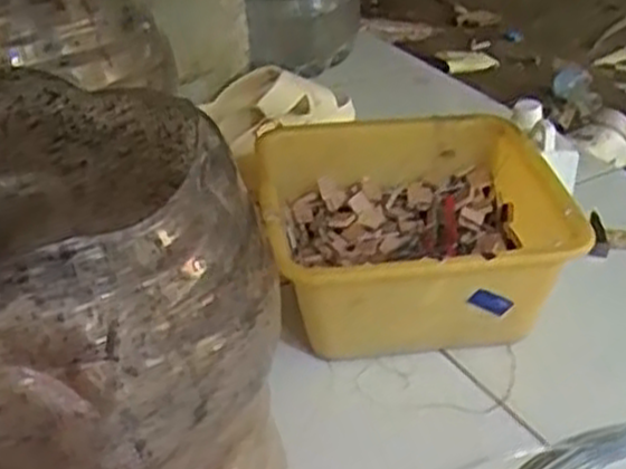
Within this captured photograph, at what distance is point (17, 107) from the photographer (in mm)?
517

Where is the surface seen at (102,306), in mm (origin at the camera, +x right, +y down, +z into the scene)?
(-84, 29, 357)

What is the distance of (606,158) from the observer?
50.17 inches

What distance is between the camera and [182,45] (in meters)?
1.04

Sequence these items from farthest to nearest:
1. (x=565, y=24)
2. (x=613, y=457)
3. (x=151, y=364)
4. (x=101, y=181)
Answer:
(x=565, y=24) > (x=613, y=457) > (x=101, y=181) > (x=151, y=364)

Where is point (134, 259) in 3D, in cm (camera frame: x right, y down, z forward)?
(-7.2, 1.0, 36.1)

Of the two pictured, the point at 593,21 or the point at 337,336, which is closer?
the point at 337,336

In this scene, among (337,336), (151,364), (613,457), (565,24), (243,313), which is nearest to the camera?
(151,364)

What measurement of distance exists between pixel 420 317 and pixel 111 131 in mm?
326

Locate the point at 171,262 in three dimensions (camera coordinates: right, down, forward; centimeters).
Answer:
(-5.9, 1.2, 37.4)

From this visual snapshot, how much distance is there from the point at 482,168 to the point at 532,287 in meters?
0.20

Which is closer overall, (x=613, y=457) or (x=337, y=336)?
(x=613, y=457)

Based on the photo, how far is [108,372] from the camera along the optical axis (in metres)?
0.36

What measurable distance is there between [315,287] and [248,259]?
0.845 feet

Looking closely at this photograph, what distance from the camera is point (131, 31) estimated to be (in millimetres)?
615

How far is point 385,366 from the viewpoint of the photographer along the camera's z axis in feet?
2.52

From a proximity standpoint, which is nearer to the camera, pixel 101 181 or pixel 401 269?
pixel 101 181

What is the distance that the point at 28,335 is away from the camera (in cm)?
34.9

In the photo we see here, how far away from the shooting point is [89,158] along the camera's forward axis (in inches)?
21.71

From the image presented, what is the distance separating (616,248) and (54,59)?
1.949ft

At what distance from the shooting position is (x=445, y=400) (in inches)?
29.19

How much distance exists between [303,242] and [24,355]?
539mm
